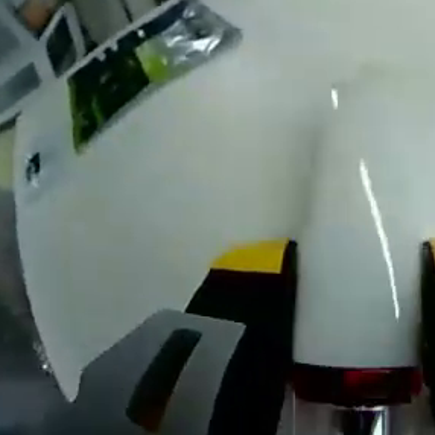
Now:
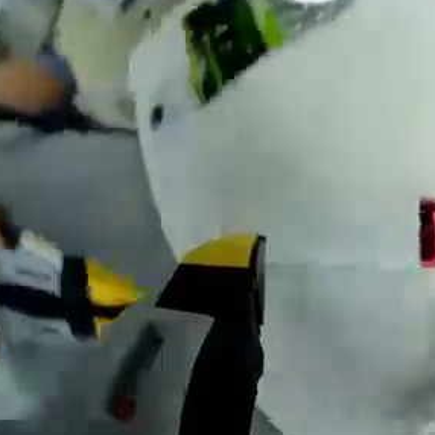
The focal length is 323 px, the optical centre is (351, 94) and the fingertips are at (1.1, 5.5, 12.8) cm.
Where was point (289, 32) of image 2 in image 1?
[174, 72]
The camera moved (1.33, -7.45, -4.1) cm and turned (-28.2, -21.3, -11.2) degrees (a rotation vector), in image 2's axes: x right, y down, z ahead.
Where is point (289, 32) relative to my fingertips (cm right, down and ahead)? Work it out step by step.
Match in image 1: (174, 72)
Lens distortion: large, but it mostly cancels out here
With the camera's turn undone = (174, 72) rotated by (28.2, 21.3, 11.2) degrees = (316, -121)
Shift in y = -121 − 32 = -153 px
Pixels from centre = -121 − 94 = -215 px
Depth = (focal length × move down − pixels from centre × move ahead) / shift = (323 × (-7.45) − (-215) × (-4.1)) / (-153) = (-2406.35 − 881.5) / (-153) = -3287.85 / (-153) = 21.5 cm
Right of the camera = (x − centre x) × depth / focal length = (289 − 351) × 21.5 / 323 = -4.1 cm
Down from the camera = (y − centre y) × depth / focal length = (32 − 94) × 21.5 / 323 = -4.1 cm
From the fingertips = (right, down, depth) − fingertips = (-4.1, -4.1, 21.5) − (1.1, 5.5, 12.8) = (-5.2, -9.6, 8.7) cm
Is that point where the fingertips would close? no
